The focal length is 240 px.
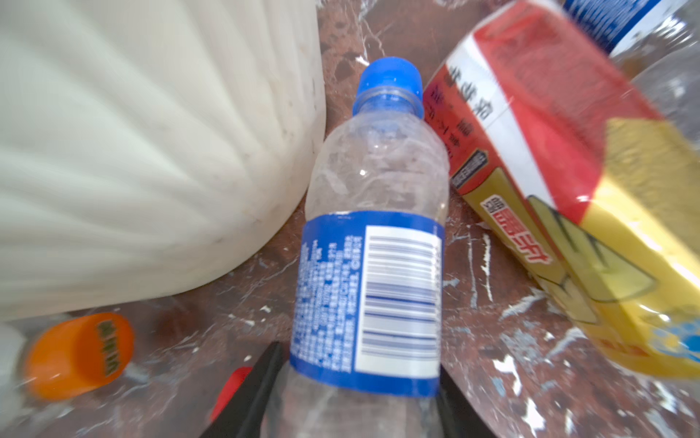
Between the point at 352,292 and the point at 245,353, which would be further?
the point at 245,353

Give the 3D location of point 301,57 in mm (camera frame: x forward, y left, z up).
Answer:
(93, 18, 57)

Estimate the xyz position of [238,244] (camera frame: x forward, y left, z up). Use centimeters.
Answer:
(12.1, 5.4, -1.2)

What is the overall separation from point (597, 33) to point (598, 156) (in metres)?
0.132

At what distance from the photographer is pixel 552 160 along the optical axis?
3.44 inches

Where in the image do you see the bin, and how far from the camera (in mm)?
(132, 132), 49 mm

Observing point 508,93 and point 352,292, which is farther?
point 508,93

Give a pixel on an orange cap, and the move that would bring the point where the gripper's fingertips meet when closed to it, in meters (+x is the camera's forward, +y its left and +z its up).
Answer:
[79, 356], offset (0.007, 0.110, -0.002)

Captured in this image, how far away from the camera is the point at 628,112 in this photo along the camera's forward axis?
0.088 m

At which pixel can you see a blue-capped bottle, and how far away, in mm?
(371, 234), 66 mm

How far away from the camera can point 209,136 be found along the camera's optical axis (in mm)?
66

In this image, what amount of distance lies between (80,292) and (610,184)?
18.1 cm

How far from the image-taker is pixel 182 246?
89 millimetres

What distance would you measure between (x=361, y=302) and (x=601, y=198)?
0.090m

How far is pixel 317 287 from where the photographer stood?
67 millimetres

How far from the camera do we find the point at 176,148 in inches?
2.35

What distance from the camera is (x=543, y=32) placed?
9.8 centimetres

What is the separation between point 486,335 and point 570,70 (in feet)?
0.391

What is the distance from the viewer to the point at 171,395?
0.133 meters

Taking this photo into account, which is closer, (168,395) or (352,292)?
(352,292)
